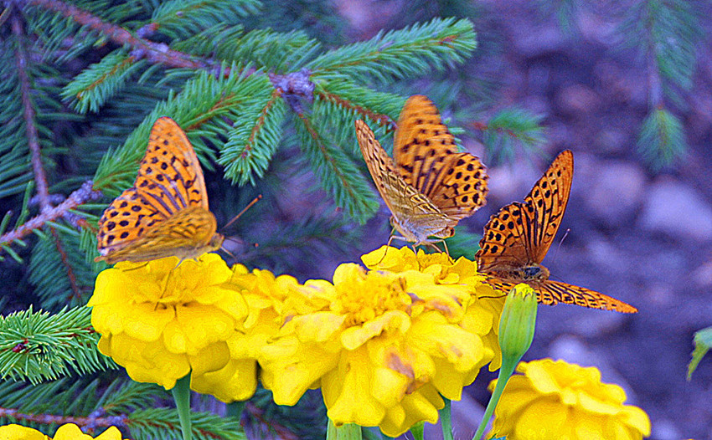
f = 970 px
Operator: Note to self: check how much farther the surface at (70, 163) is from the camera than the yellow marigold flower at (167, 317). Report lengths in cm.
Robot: 16.8
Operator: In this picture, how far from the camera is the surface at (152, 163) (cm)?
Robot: 38.1
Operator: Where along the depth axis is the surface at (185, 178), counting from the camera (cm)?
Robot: 38.0
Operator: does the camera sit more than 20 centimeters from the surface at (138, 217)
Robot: yes
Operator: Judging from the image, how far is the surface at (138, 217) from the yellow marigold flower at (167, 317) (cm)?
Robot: 4.9
